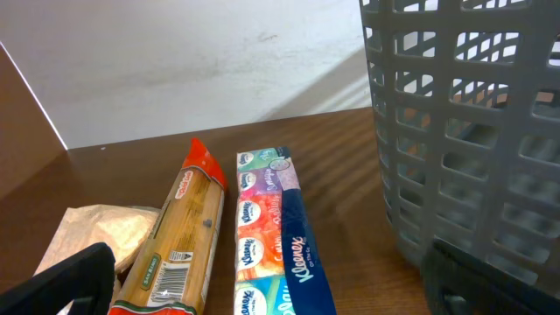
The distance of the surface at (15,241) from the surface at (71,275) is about 466 mm.
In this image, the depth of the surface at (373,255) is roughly 293 mm.
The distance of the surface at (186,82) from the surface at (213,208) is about 342 mm.
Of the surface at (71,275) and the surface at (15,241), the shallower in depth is the surface at (71,275).
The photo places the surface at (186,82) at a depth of 588 mm.
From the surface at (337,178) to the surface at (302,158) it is 80 mm.
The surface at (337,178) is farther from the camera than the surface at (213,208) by 65 mm.
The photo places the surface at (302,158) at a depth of 474 mm.
